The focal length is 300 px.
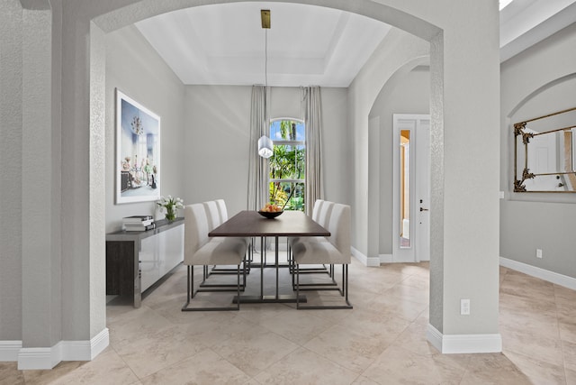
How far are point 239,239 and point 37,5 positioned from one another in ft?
8.28

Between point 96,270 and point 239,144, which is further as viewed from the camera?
point 239,144

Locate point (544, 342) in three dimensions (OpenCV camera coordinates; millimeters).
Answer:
(1862, 1086, 2207)

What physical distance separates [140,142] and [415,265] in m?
4.10

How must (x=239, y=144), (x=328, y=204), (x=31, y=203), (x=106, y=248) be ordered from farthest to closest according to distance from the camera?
(x=239, y=144), (x=328, y=204), (x=106, y=248), (x=31, y=203)

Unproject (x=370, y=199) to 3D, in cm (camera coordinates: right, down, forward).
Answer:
(119, 10, 439)

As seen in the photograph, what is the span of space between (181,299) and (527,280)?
403 cm

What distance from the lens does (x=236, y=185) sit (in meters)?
5.39

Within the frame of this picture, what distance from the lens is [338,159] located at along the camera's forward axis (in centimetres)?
547

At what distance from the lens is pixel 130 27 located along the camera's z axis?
3.38 metres

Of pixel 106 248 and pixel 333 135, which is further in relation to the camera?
pixel 333 135

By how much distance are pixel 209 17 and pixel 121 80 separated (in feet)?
4.25

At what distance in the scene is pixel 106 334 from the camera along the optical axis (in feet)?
7.04

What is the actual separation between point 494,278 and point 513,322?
0.81 m

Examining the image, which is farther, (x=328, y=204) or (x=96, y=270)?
(x=328, y=204)

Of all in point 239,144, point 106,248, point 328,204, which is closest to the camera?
point 106,248

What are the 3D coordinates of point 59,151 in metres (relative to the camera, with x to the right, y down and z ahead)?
(-1.46, -0.26, 1.94)

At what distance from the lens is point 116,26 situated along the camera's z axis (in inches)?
84.0

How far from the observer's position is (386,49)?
12.2 ft

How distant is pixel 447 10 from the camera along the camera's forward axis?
206cm

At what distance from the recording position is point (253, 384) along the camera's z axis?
171 cm

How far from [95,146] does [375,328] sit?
246 cm

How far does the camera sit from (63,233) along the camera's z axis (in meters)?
1.96
